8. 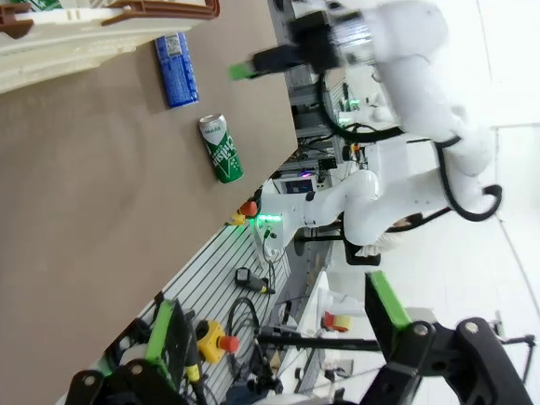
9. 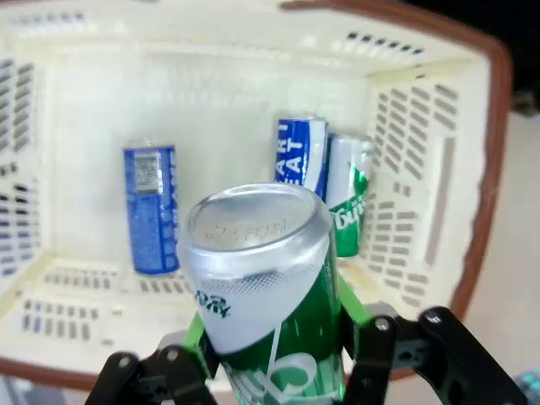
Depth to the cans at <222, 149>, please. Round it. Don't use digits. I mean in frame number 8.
sixty-four centimetres

